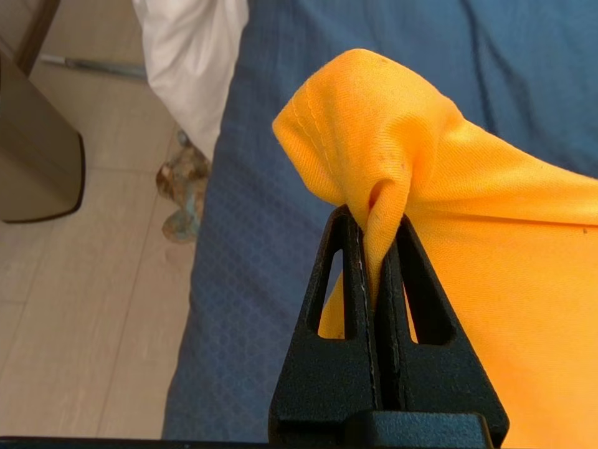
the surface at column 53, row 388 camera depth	33 in
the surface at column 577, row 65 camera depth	11 in
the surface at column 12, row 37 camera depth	43 in
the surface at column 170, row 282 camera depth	36 in
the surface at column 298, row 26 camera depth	12 in
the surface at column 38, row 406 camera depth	33 in
